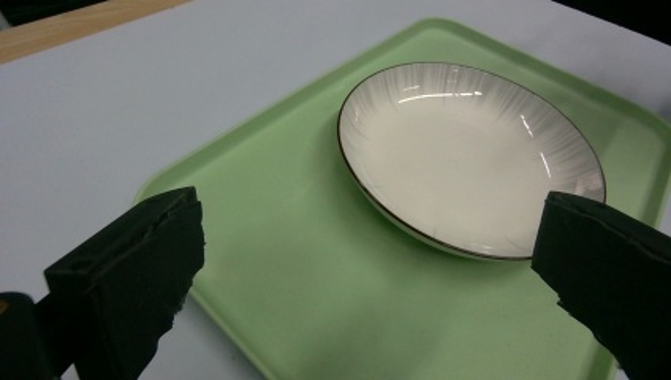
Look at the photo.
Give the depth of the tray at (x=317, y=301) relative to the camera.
about 19.2 centimeters
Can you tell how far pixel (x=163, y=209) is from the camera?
about 7.2 centimeters
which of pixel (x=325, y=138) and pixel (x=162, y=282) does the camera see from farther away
pixel (x=325, y=138)
